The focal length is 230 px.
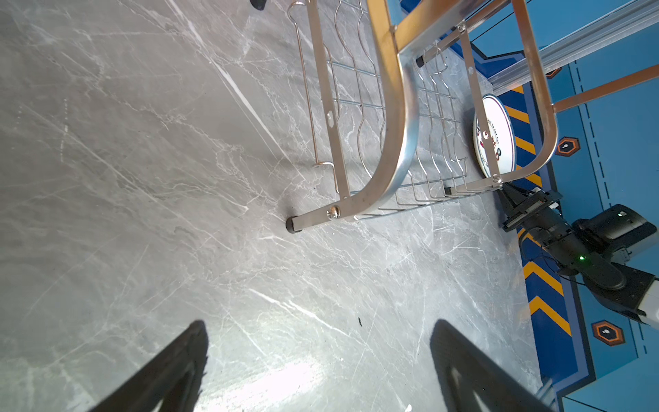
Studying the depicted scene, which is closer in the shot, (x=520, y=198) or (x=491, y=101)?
(x=520, y=198)

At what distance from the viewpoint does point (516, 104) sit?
647 mm

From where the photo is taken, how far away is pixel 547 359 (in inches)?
22.10

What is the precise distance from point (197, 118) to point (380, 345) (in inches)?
11.70

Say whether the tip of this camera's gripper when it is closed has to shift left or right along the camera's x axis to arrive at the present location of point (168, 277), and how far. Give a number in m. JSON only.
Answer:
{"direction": "left", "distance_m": 0.112}

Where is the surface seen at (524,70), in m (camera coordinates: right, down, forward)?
(0.544, -0.328, 0.614)

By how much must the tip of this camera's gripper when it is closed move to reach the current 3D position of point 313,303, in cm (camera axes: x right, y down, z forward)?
(-0.7, 4.5, 13.9)

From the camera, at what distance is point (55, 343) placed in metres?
0.14

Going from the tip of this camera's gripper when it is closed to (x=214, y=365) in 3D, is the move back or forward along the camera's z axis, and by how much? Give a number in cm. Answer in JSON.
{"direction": "forward", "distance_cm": 8.5}

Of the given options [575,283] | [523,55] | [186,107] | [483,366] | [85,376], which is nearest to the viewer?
[483,366]

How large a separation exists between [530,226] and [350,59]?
1.540ft

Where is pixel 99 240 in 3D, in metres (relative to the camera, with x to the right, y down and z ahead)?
(-0.148, 0.024, 0.153)

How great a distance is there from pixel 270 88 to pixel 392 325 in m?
0.30

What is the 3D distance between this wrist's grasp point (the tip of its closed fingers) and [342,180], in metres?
0.10

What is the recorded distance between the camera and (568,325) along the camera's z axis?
0.54 m

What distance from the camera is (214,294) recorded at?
0.19 meters

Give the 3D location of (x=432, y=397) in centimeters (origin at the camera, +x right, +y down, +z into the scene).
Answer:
(15.0, 24.6, 31.1)

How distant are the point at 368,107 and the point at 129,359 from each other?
34.3 centimetres

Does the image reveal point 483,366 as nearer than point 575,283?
Yes

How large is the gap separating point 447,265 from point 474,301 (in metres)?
0.10

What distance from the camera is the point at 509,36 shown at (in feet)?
1.79

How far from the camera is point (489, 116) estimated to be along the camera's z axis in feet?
1.80

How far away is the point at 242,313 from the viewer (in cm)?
19.5

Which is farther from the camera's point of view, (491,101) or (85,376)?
(491,101)

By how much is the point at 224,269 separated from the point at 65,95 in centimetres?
15.5

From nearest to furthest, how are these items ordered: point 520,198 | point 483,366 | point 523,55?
point 483,366, point 520,198, point 523,55

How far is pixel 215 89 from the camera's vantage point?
21.1 cm
